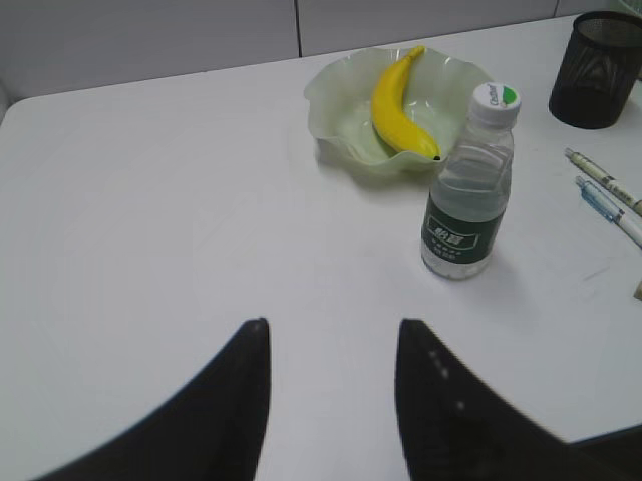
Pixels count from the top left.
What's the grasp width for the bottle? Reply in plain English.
Side to side, the width of the bottle is about 4.9cm.

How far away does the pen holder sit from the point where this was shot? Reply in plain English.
The estimated depth of the pen holder from the camera is 51.4cm.

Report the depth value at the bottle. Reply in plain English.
The photo places the bottle at a depth of 33.5cm.

